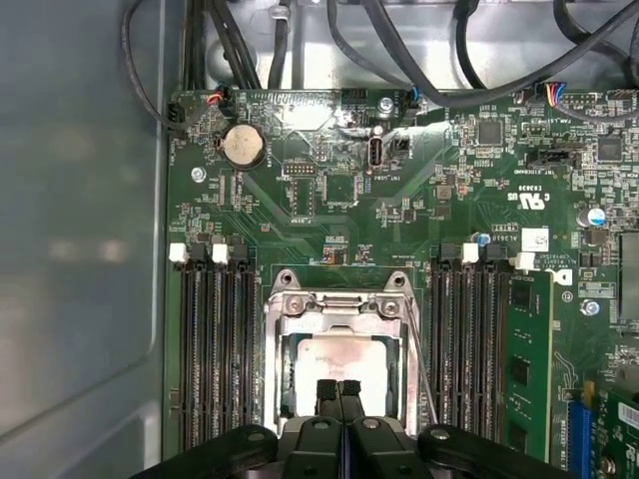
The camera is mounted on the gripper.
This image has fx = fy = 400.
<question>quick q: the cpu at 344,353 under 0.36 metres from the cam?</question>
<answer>Yes.</answer>
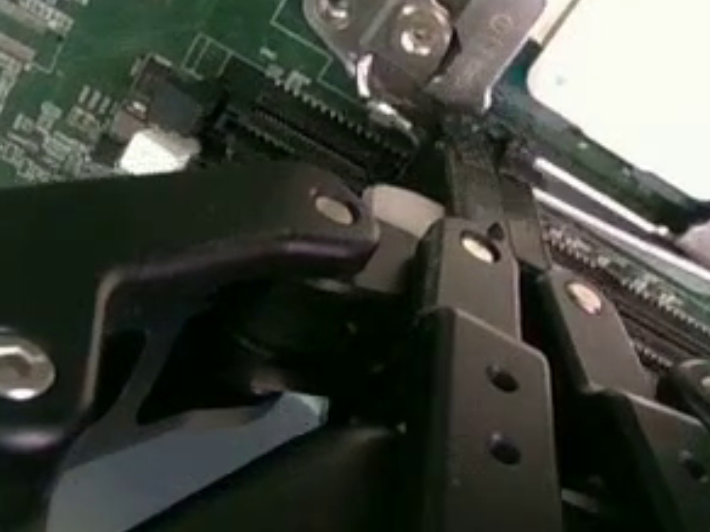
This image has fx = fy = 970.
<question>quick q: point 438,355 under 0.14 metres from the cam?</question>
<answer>Yes.</answer>
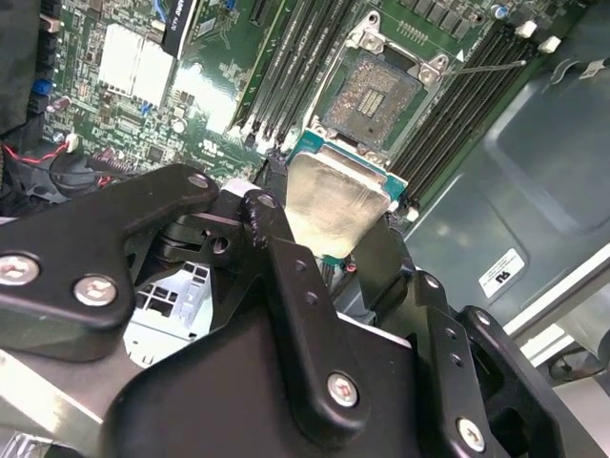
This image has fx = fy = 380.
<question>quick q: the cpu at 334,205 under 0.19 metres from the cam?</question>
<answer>Yes.</answer>
